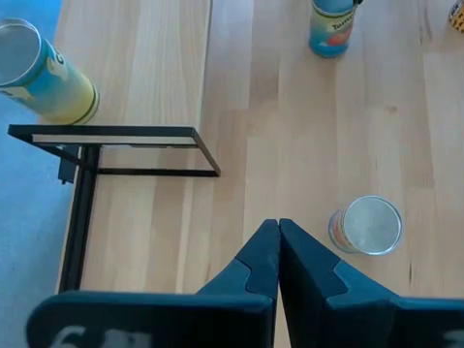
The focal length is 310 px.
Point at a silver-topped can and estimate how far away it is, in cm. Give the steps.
Position in the image: (15, 62)
Edges: (19, 102), (50, 45)
Span in the image = √((50 - 19)² + (102 - 45)²) = 65 px
Actual span ≈ 6.1 cm
Distance = focal length × actual span / span in the image = 310 × 6.1 / 65 = 29.1 cm
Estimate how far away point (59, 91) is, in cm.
30.8
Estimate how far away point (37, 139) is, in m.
0.344
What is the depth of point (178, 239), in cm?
47.2
